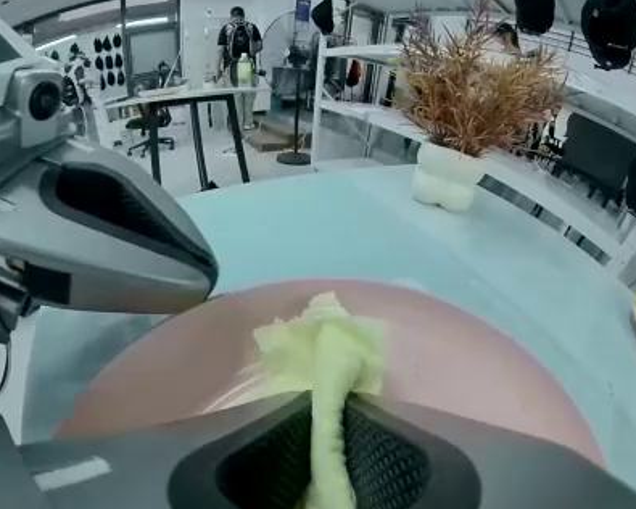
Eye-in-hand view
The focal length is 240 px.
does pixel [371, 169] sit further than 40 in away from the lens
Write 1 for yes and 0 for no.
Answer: 0
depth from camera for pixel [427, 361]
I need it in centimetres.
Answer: Approximately 12.6 cm.
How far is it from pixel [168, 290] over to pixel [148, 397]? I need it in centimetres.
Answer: Approximately 5.1 cm.
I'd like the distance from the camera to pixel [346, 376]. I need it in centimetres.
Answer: Approximately 9.5 cm.
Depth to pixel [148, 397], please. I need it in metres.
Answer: Approximately 0.088 m.
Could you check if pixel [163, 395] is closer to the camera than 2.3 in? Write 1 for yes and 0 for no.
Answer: 0
